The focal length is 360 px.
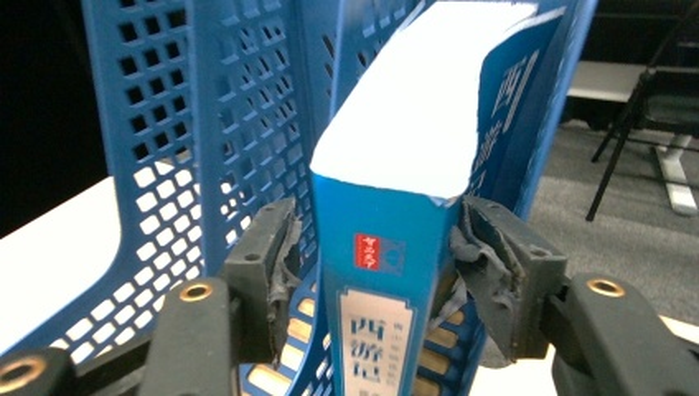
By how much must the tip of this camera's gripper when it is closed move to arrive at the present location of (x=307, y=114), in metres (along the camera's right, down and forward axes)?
(-0.041, -0.071, 0.168)

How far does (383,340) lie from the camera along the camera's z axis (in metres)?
0.108

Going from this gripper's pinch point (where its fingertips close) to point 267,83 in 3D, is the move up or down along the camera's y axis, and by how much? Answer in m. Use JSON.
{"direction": "up", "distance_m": 0.080}

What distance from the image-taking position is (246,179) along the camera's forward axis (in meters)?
0.240

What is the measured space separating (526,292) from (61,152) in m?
1.439

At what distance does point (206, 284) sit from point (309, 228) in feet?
0.894

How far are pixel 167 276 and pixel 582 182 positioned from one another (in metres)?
1.651

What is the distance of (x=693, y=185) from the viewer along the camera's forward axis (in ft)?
4.540

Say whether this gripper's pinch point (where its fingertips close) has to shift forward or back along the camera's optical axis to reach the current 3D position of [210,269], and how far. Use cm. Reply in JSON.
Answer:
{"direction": "forward", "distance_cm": 11.7}

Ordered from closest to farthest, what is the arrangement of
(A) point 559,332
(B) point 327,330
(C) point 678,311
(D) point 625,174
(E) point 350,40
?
(A) point 559,332, (E) point 350,40, (B) point 327,330, (C) point 678,311, (D) point 625,174

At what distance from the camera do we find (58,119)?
1.104 meters

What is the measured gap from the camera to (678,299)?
1.052m

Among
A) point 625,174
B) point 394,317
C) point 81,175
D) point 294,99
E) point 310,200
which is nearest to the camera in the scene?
point 394,317

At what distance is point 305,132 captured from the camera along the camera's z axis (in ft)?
0.937

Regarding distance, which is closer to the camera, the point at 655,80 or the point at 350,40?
the point at 350,40

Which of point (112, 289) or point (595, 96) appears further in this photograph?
point (595, 96)

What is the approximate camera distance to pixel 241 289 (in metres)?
0.072

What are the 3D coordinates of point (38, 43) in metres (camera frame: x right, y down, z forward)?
(-0.880, -0.437, 1.011)

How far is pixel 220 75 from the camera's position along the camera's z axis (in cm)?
19.5

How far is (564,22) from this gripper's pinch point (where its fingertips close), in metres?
0.144

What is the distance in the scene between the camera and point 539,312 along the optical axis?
7.3 cm

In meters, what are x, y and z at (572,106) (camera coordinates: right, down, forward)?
(1.155, -0.470, 1.835)

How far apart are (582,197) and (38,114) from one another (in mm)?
1906

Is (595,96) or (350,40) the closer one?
(350,40)

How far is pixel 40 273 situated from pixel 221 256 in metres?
0.297

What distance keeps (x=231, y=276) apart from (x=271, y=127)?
194 millimetres

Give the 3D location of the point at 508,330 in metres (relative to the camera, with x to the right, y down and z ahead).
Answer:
(0.034, 0.029, 0.077)
